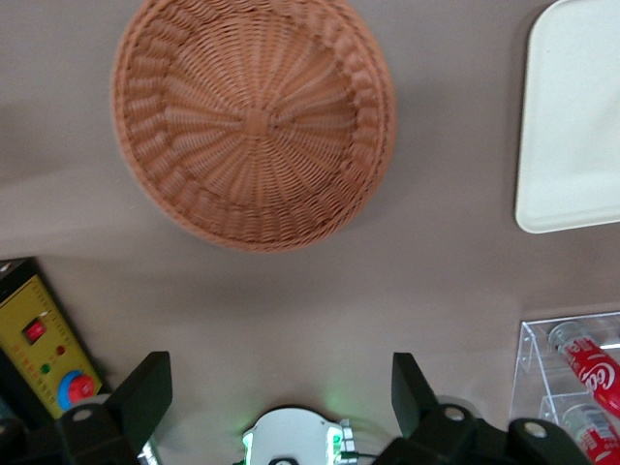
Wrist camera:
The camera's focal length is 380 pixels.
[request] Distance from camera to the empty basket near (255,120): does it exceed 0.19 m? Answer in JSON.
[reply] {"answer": true}
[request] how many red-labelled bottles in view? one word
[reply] Two
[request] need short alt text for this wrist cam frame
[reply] Gripper view of a grey tabletop with a round basket, a white tray, a yellow control box and some bottles in a clear container.
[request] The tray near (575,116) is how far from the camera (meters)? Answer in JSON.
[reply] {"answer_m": 0.427}
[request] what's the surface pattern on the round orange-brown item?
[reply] It has a woven wicker pattern with strands radiating out from the center.
